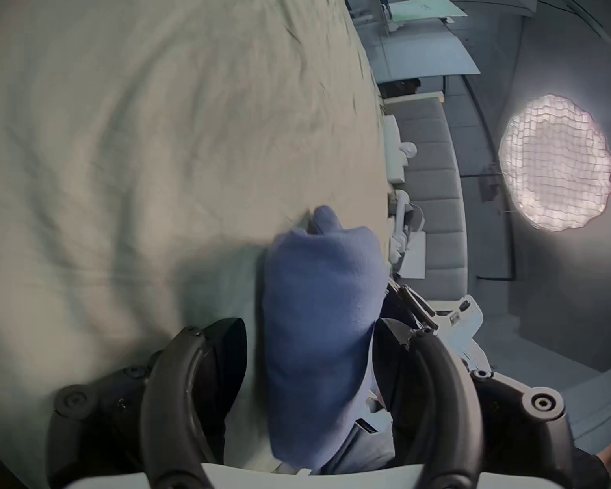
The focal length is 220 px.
Operator: Which is more close to camera, the surface at [344, 254] or the surface at [446, 277]? Tell me briefly.
Robot: Going with the surface at [344, 254].
Operator: Is the surface at [158, 308] more in the foreground than the surface at [398, 69]?
Robot: Yes.
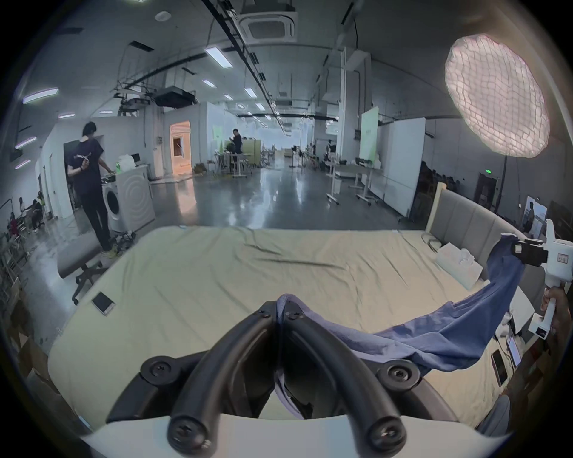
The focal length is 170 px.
Operator: Which is more close to camera, the surface at [172, 117] or the surface at [262, 356]? Tell me briefly.
Robot: Going with the surface at [262, 356].
Operator: Is the surface at [286, 144] more in the foreground than the surface at [288, 371]?
Robot: No.
